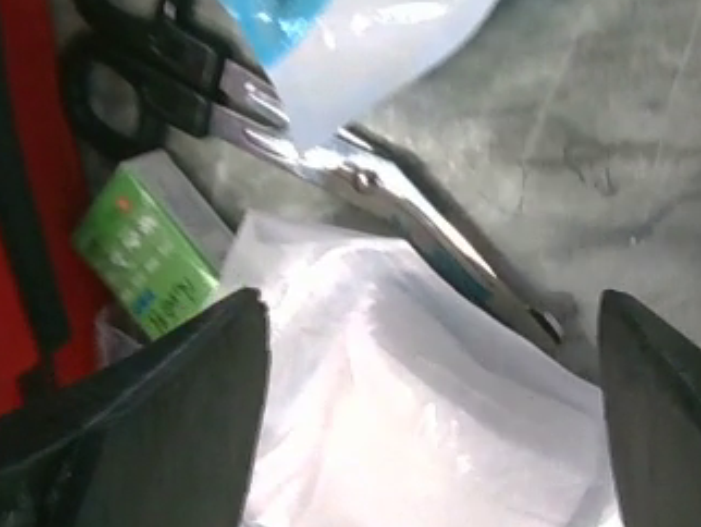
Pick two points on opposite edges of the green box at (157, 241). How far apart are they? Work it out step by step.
True span: about 3.4 cm
Edge pixels: (105, 284), (205, 203)
Apparent span = sqrt((205 - 105)^2 + (284 - 203)^2) = 129 px
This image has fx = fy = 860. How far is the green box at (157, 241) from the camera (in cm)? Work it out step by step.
Distance from the camera = focal length * true span / apparent span = 860 * 3.4 / 129 = 22.7 cm
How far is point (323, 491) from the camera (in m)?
0.196
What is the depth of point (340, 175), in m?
0.200
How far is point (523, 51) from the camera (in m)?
0.173
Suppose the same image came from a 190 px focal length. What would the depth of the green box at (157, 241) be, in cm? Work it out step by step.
Distance from the camera = focal length * true span / apparent span = 190 * 3.4 / 129 = 5.0 cm
